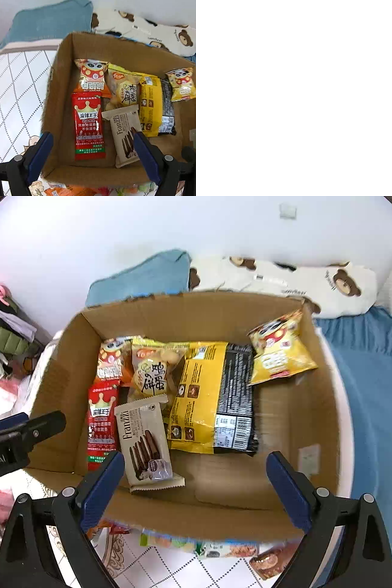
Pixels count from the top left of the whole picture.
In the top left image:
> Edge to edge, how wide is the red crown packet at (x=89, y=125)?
I'd put it at 5.3 cm.
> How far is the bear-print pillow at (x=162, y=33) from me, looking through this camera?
Approximately 76.5 cm.
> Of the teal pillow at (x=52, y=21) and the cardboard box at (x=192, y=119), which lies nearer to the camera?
Looks like the cardboard box.
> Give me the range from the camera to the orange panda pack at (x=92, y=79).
It's roughly 24.5 cm from the lens.
